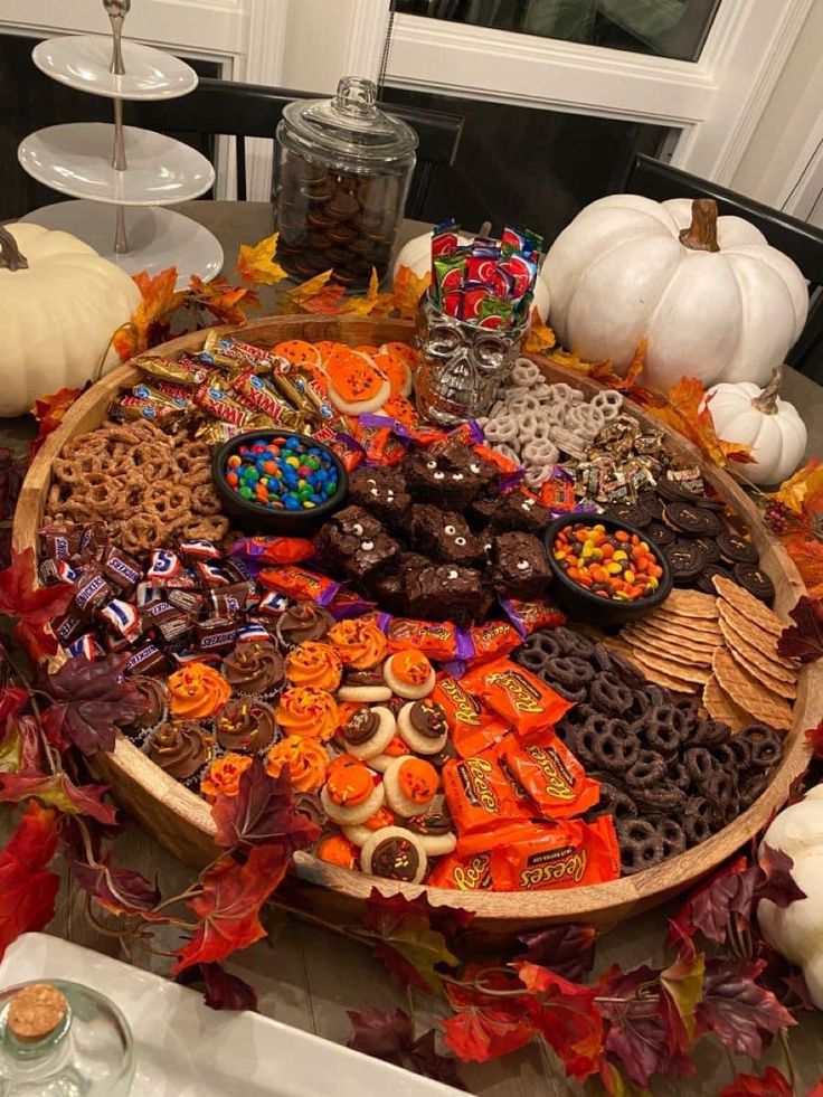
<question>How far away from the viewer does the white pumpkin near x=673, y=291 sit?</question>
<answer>132.5 centimeters.</answer>
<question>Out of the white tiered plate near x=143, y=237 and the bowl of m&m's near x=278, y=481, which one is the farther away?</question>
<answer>The white tiered plate.</answer>
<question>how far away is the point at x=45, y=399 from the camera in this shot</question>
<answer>114.4 centimeters.</answer>
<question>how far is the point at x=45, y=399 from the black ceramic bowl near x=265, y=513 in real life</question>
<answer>25.1 centimeters.</answer>
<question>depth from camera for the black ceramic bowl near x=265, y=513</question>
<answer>107.4 centimeters.</answer>
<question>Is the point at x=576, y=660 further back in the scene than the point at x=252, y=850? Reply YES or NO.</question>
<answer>YES.</answer>
